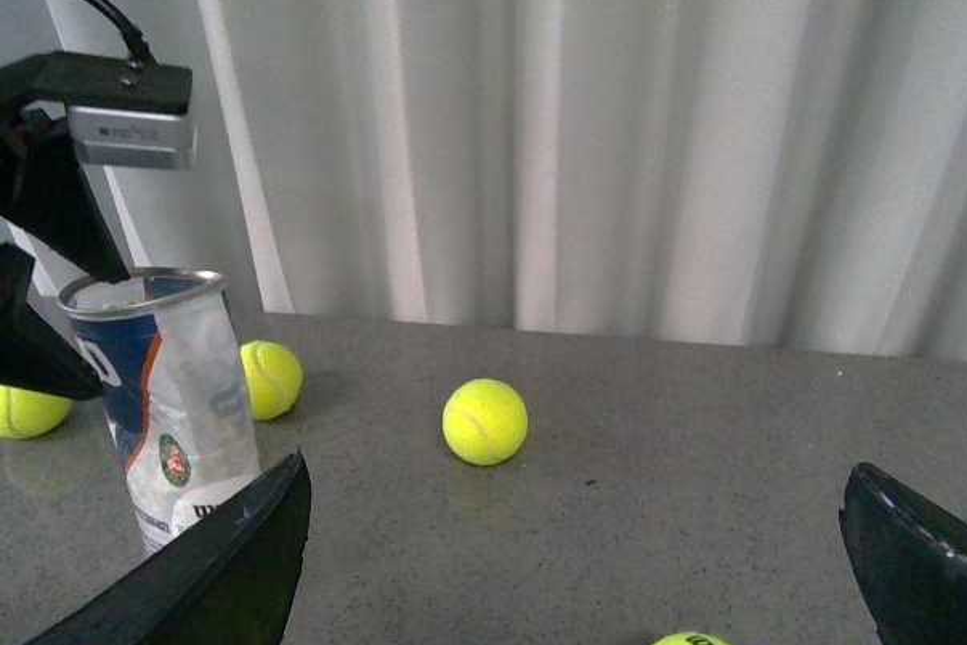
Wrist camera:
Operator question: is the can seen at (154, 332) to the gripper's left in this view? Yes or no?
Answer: Yes.
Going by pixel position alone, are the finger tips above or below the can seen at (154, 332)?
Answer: The finger tips appear below the can seen at (154, 332) in the frame.
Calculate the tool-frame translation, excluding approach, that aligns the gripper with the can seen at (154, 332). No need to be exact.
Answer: You'd move 18 centimeters to the left and 8 centimeters down.
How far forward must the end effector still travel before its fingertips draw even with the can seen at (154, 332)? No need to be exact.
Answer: Estimated 19 centimeters.
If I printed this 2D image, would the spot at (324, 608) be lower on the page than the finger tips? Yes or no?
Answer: Yes.
